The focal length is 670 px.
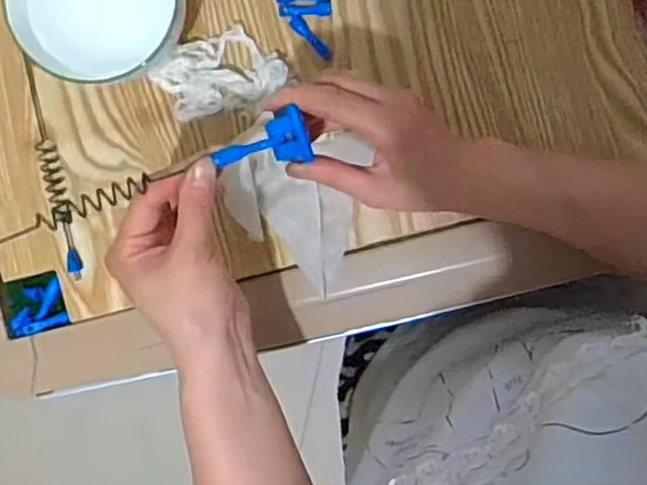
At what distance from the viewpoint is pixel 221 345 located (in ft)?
1.31

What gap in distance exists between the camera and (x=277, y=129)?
39.2 cm

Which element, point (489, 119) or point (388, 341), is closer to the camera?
point (489, 119)

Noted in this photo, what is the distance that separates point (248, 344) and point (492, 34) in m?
0.27

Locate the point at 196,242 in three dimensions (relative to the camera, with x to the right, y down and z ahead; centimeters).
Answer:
(-6.9, 0.0, 39.0)

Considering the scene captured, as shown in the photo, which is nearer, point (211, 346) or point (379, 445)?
point (211, 346)

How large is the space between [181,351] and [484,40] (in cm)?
28.9

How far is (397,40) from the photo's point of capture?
0.47 m

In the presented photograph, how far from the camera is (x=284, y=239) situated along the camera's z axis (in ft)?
1.64

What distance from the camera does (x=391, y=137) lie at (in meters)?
0.37

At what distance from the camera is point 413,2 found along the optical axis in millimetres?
468

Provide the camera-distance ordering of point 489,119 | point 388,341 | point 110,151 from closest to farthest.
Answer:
point 489,119 < point 110,151 < point 388,341

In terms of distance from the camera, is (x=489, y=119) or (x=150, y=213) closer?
(x=150, y=213)

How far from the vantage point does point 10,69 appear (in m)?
0.53

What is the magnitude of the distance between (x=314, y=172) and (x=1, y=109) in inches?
10.62

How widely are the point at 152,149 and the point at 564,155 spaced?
0.30m

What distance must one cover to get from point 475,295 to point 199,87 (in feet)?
0.83

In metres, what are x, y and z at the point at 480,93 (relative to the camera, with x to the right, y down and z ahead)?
(0.113, -0.107, 0.464)

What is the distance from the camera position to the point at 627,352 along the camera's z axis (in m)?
0.34

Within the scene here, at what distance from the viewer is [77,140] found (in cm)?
52.1

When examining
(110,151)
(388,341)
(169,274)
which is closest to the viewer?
(169,274)

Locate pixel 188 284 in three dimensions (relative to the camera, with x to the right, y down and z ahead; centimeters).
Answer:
(-7.2, 2.3, 38.6)

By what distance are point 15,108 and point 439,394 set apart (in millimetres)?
375
